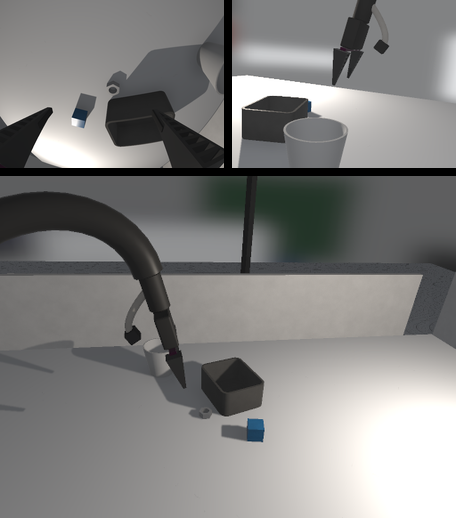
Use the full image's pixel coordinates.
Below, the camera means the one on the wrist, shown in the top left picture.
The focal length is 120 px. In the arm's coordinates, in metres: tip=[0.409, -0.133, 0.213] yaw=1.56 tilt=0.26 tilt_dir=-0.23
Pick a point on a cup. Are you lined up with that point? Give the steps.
Cup: pixel (213, 64)
Spot straight below the gripper: (109, 63)
Error right in the picture ~ 0.170 m
Error up in the picture ~ 0.041 m
Picture right, in the arm's axes = (cos(yaw), sin(yaw)) = (cos(1.56), sin(1.56)) = (0.011, 1.000)
Picture up, in the arm's axes = (-sin(yaw), cos(yaw)) = (-1.000, 0.011)
Move = error right * picture right + error up * picture up = 0.170 * (0.011, 1.000) + 0.041 * (-1.000, 0.011) = (-0.039, 0.170) m
New position = tip + move = (0.409, -0.133) + (-0.039, 0.170) = (0.370, 0.037) m
Length of the move = sqrt((-0.039)**2 + 0.170**2) = 0.174 m
Lined up (within 0.02 m)? 0.174 >= 0.02, so no
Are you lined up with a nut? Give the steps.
Nut: pixel (113, 91)
Spot straight below the gripper: (109, 63)
Error right in the picture ~ 0.009 m
Error up in the picture ~ -0.061 m
Picture right, in the arm's axes = (cos(yaw), sin(yaw)) = (cos(1.56), sin(1.56)) = (0.011, 1.000)
Picture up, in the arm's axes = (-sin(yaw), cos(yaw)) = (-1.000, 0.011)
Move = error right * picture right + error up * picture up = 0.009 * (0.011, 1.000) + (-0.061) * (-1.000, 0.011) = (0.061, 0.008) m
New position = tip + move = (0.409, -0.133) + (0.061, 0.008) = (0.470, -0.125) m
Length of the move = sqrt(0.061**2 + 0.008**2) = 0.062 m
Lined up (within 0.02 m)? 0.062 >= 0.02, so no
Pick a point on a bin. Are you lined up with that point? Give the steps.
Bin: pixel (135, 111)
Spot straight below the gripper: (109, 63)
Error right in the picture ~ 0.052 m
Error up in the picture ~ -0.074 m
Picture right, in the arm's axes = (cos(yaw), sin(yaw)) = (cos(1.56), sin(1.56)) = (0.011, 1.000)
Picture up, in the arm's axes = (-sin(yaw), cos(yaw)) = (-1.000, 0.011)
Move = error right * picture right + error up * picture up = 0.052 * (0.011, 1.000) + (-0.074) * (-1.000, 0.011) = (0.075, 0.051) m
New position = tip + move = (0.409, -0.133) + (0.075, 0.051) = (0.484, -0.082) m
Length of the move = sqrt(0.075**2 + 0.051**2) = 0.091 m
Lined up (within 0.02 m)? 0.091 >= 0.02, so no
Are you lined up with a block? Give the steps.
Block: pixel (79, 118)
Spot straight below the gripper: (109, 63)
Error right in the picture ~ -0.071 m
Error up in the picture ~ -0.130 m
Picture right, in the arm's axes = (cos(yaw), sin(yaw)) = (cos(1.56), sin(1.56)) = (0.011, 1.000)
Picture up, in the arm's axes = (-sin(yaw), cos(yaw)) = (-1.000, 0.011)
Move = error right * picture right + error up * picture up = -0.071 * (0.011, 1.000) + (-0.130) * (-1.000, 0.011) = (0.129, -0.072) m
New position = tip + move = (0.409, -0.133) + (0.129, -0.072) = (0.538, -0.205) m
Length of the move = sqrt(0.129**2 + (-0.072)**2) = 0.148 m
Lined up (within 0.02 m)? 0.148 >= 0.02, so no
